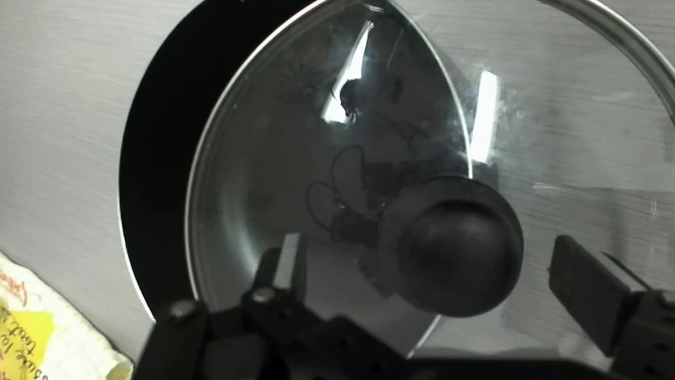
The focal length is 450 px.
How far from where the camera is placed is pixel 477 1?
29.0 cm

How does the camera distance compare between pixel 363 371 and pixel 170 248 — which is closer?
pixel 363 371

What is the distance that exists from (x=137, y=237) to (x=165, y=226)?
24 millimetres

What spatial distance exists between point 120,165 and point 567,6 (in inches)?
11.29

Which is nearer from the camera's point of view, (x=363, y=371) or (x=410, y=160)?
(x=363, y=371)

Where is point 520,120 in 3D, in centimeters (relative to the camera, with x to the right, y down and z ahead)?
(11.4, -4.3, 27.7)

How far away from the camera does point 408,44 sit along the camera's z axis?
0.196 m

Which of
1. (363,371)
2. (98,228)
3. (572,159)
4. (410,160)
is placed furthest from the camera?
(98,228)

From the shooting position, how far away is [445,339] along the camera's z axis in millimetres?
305

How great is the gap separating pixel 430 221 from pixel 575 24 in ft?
0.568

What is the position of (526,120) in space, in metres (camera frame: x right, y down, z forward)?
(0.117, -0.043, 0.276)

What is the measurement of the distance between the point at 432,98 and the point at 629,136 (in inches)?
5.23

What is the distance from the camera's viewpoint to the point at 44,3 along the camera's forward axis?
55.8 centimetres

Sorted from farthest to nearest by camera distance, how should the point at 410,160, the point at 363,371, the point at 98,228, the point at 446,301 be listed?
the point at 98,228 → the point at 410,160 → the point at 446,301 → the point at 363,371

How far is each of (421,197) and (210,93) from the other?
0.730 feet

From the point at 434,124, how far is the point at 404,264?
6.2 cm

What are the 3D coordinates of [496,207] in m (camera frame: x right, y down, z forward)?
(0.060, 0.007, 0.169)

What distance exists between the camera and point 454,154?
19.1 cm

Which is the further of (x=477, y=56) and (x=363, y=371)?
(x=477, y=56)

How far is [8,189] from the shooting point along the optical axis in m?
0.607

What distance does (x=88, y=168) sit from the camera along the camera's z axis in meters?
0.513

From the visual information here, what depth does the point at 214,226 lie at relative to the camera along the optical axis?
0.228 metres

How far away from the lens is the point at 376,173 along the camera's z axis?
20.2cm
